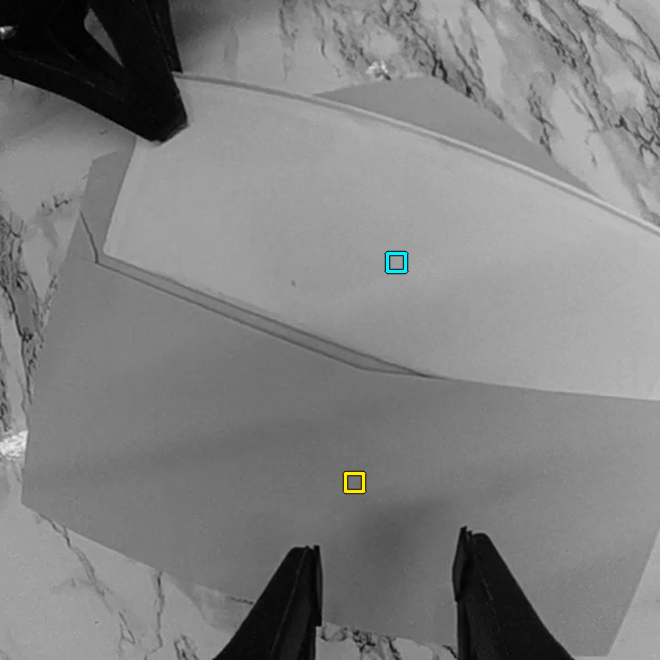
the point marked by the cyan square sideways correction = 6 mm right.
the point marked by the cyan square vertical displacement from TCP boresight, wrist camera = 46 mm up.
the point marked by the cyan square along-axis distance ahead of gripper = 64 mm.
